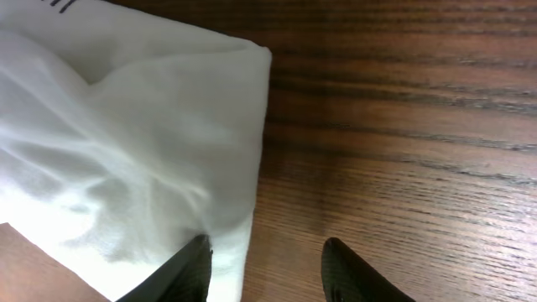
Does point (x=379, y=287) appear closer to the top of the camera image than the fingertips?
no
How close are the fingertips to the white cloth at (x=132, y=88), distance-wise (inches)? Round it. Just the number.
3
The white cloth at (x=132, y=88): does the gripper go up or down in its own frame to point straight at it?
up
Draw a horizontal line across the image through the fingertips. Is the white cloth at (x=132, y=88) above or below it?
above
